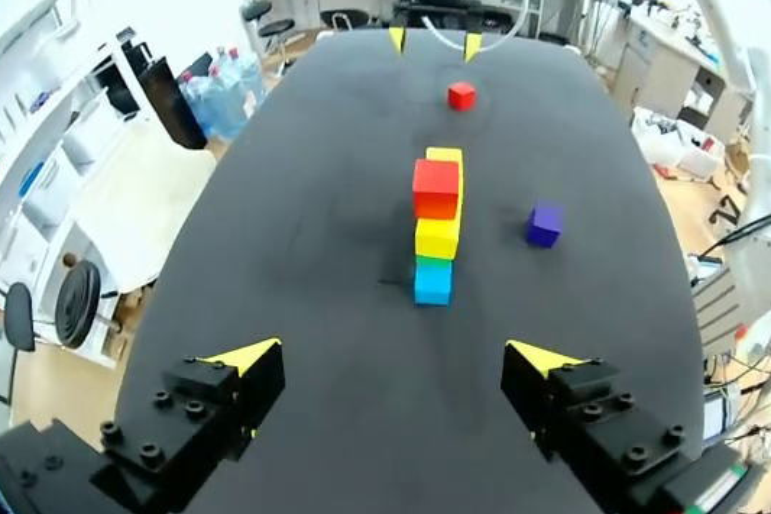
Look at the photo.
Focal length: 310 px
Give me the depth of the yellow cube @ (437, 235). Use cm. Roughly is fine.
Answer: 21 cm, roughly.
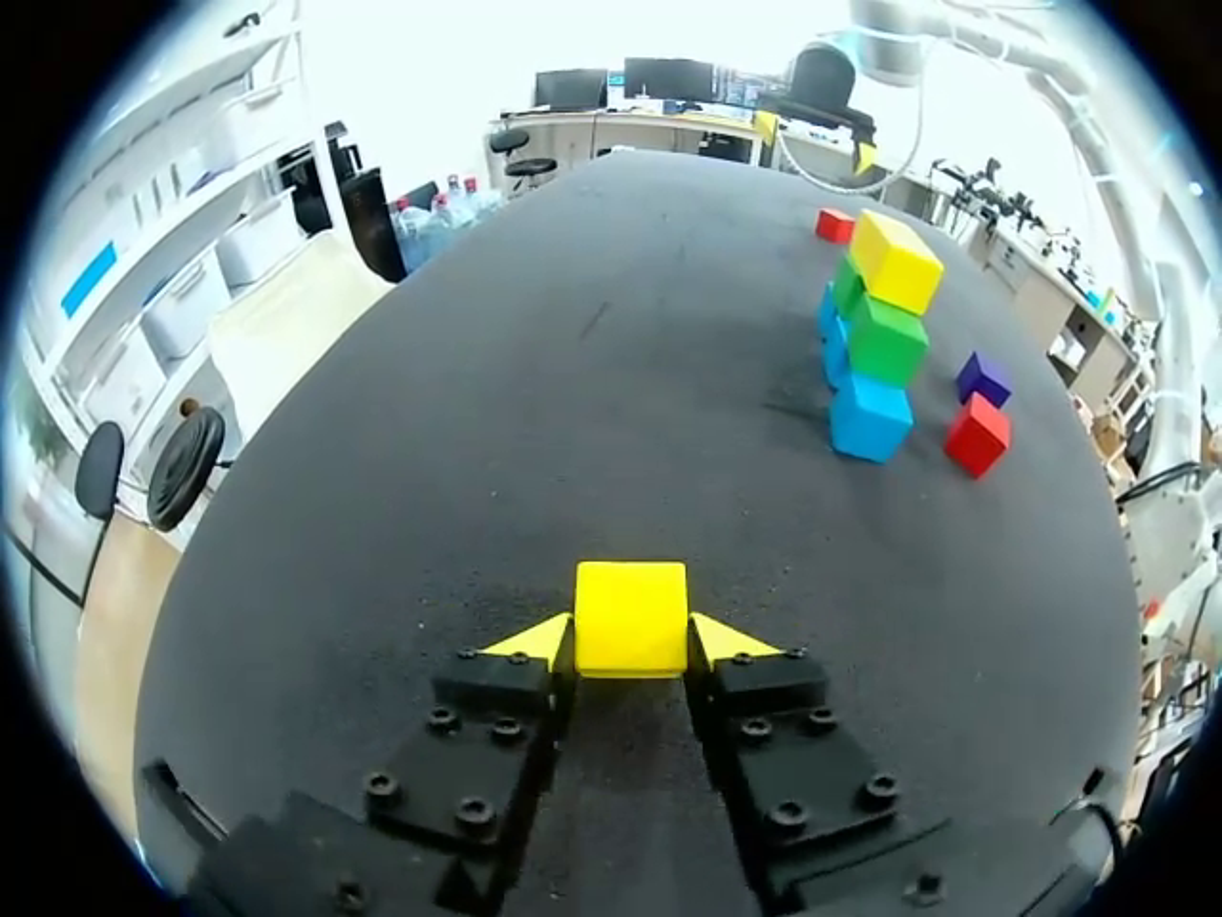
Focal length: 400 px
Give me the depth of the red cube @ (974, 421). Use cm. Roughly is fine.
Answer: 15 cm, roughly.
